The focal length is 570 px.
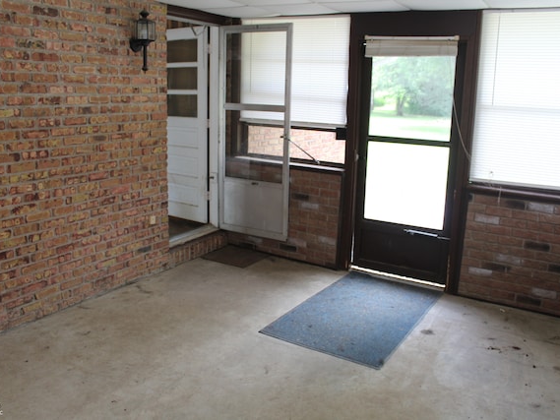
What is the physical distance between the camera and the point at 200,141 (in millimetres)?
5984

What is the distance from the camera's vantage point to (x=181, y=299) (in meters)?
4.68

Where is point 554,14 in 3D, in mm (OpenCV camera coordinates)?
(2065, -1473, 4243)

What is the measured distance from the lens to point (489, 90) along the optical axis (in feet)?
15.1

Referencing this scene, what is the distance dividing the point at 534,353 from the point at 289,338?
1693 mm

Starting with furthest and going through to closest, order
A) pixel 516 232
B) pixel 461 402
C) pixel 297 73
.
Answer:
pixel 297 73
pixel 516 232
pixel 461 402

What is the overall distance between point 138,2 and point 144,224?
1853 millimetres

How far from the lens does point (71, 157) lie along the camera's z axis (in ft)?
13.9

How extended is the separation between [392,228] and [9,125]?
331cm

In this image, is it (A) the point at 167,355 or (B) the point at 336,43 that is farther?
(B) the point at 336,43

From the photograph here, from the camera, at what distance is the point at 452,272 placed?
4.95 meters

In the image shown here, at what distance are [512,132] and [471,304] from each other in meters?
1.46

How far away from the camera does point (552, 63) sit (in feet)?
14.2

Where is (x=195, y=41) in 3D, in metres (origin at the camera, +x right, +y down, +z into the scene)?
(-0.87, -1.74, 5.88)

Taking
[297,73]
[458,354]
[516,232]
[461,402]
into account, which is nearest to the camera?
[461,402]

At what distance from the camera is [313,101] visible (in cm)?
544

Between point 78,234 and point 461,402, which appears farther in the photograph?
point 78,234

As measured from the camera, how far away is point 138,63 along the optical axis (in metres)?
4.70

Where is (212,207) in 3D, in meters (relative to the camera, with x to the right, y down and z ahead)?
(-0.73, -0.03, 6.10)

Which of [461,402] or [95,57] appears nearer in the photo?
[461,402]

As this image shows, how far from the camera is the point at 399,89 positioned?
5037 millimetres

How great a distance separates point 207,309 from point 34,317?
4.12 ft

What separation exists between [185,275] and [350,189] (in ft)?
5.70
